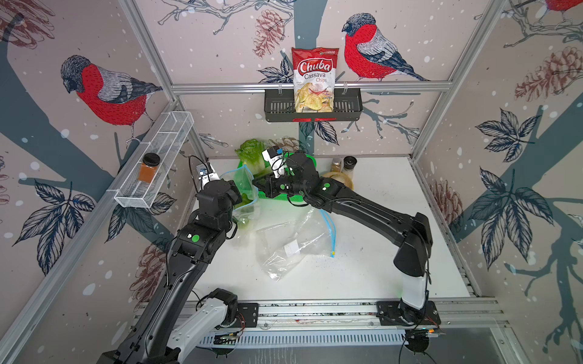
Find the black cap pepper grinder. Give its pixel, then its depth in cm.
(350, 161), 105.4 cm
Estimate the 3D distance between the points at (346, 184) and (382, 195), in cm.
18.1
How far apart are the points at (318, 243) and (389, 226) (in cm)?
46.5
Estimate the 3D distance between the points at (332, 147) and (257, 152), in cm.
43.9
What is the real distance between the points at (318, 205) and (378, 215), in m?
0.145
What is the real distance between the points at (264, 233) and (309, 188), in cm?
43.6
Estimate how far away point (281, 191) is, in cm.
64.2
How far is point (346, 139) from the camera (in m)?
1.221
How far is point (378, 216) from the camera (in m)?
0.506
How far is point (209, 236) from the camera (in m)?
0.461
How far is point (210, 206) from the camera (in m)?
0.466
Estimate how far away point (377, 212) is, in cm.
51.0
